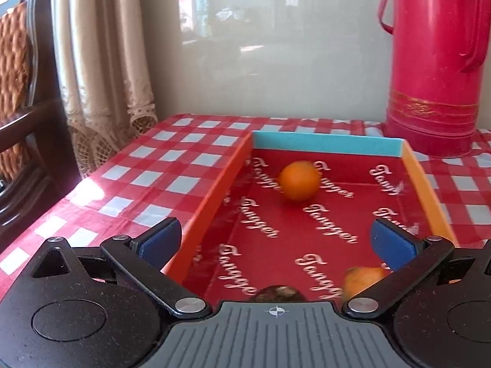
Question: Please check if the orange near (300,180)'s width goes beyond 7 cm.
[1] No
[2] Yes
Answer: [1]

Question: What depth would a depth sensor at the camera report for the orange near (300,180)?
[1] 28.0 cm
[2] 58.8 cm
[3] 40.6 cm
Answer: [1]

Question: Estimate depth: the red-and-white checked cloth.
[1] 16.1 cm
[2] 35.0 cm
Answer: [2]

